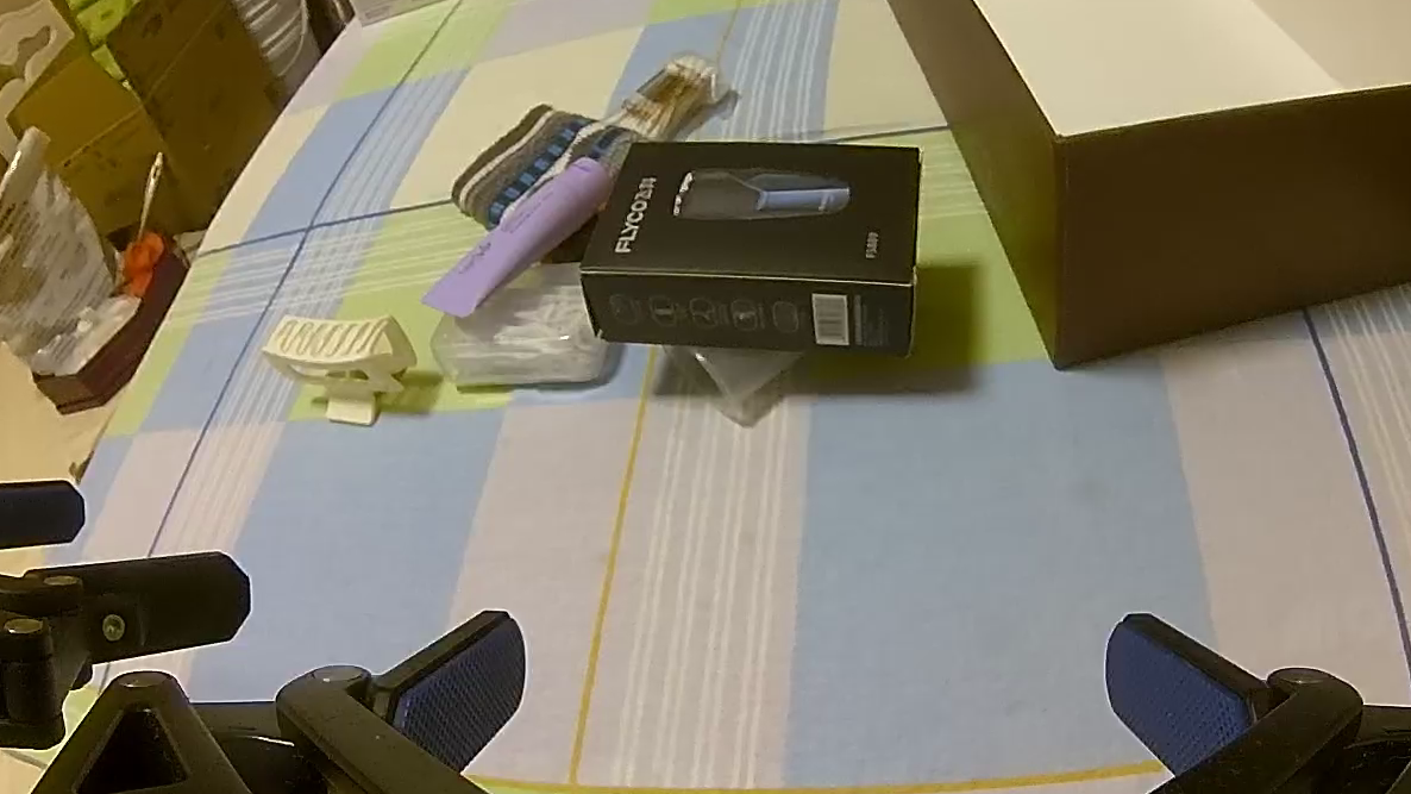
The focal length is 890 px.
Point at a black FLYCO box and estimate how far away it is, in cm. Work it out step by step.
Pixel: (789, 247)
Endpoints: (591, 238), (915, 251)
Size in the image = sqrt((915 - 591)**2 + (251 - 238)**2) = 324 px
True size ~ 12.5 cm
Depth = focal length * true size / size in the image = 890 * 12.5 / 324 = 34.3 cm
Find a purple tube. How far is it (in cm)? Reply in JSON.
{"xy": [564, 198], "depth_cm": 42.3}
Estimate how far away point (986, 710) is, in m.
0.282
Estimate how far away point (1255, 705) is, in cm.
8.7
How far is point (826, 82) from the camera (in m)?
0.520
